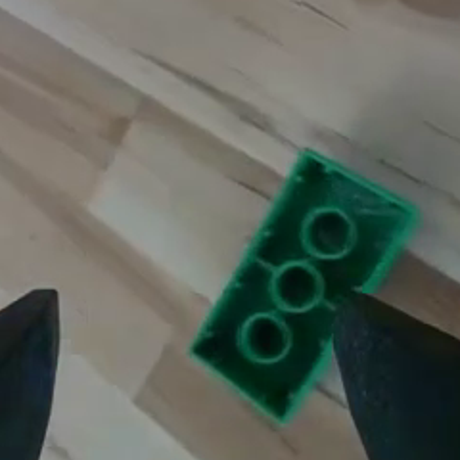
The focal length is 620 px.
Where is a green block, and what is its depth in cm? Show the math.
Location: (336, 227)
Edges: (241, 393), (364, 179)
Size in the image = sqrt((364 - 241)**2 + (393 - 179)**2) = 247 px
Actual size ~ 6.3 cm
Distance from the camera = focal length * actual size / size in the image = 620 * 6.3 / 247 = 15.8 cm
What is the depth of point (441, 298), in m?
0.16
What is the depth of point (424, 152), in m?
0.16
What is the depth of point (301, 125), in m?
0.18
